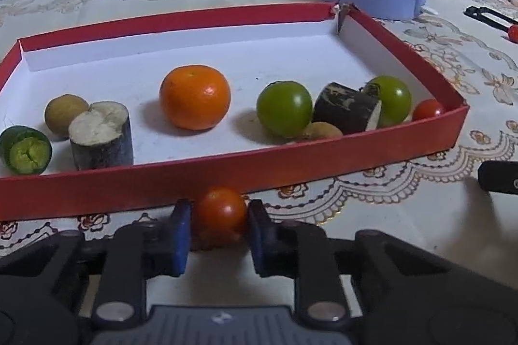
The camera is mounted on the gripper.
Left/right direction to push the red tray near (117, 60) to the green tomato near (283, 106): right.
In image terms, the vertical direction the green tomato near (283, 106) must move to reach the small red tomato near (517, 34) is up.
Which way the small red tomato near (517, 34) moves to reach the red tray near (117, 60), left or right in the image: left.
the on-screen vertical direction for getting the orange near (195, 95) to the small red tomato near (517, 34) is up
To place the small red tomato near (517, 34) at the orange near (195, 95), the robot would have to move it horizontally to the left in the image.
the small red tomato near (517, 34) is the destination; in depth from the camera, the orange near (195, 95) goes farther
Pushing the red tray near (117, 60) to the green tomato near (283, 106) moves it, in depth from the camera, closer
